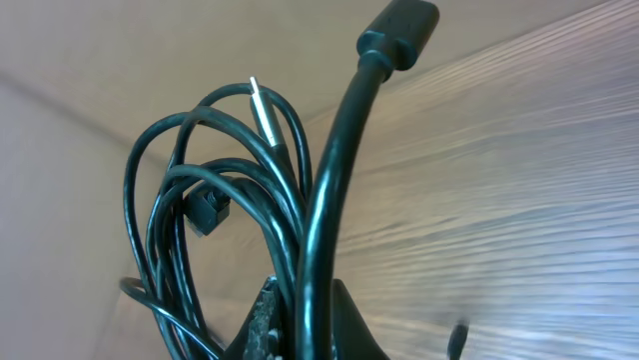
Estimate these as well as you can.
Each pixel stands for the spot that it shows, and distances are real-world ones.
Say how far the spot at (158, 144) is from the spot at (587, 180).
91.1 centimeters

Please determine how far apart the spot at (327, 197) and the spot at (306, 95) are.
58.6 centimeters

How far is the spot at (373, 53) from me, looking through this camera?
9.4 centimeters

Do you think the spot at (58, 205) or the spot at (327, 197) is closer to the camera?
The spot at (327, 197)

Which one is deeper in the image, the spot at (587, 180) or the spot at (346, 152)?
The spot at (587, 180)

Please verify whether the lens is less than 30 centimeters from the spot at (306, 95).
No

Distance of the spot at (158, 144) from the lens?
88.7 centimeters

